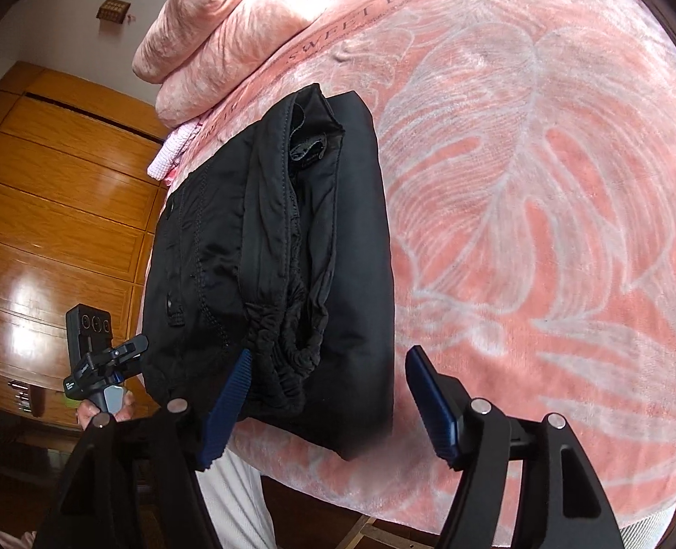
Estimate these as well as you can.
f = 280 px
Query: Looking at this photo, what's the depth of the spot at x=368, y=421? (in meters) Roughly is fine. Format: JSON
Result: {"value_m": 0.12}
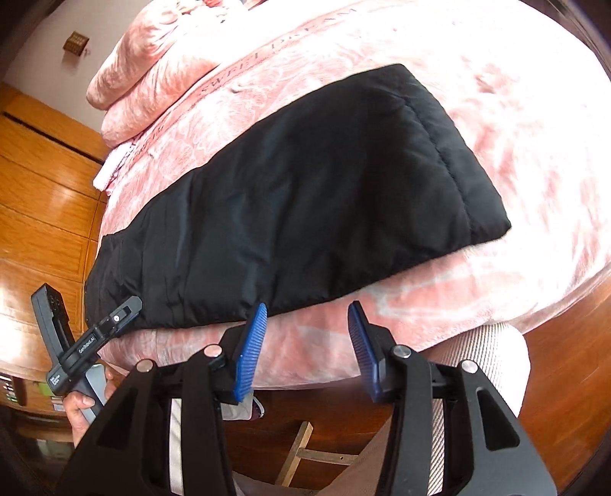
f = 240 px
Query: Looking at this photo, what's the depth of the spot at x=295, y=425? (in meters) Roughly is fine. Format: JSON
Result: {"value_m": 0.59}
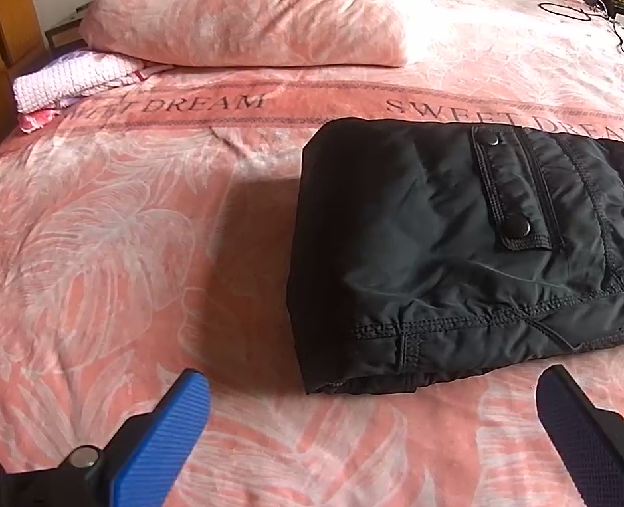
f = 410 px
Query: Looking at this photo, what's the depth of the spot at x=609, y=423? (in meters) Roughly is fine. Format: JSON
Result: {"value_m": 0.07}
